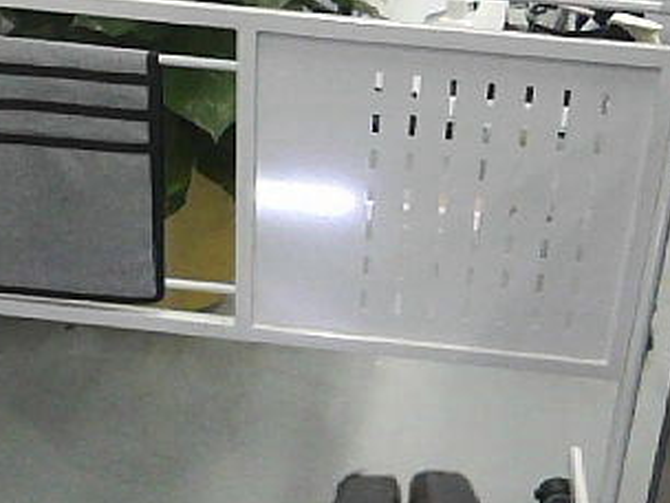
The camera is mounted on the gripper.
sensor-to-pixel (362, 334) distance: 4 ft
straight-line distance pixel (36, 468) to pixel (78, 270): 2 ft
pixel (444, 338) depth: 4 ft
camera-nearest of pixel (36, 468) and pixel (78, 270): pixel (78, 270)
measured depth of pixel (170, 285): 4 ft
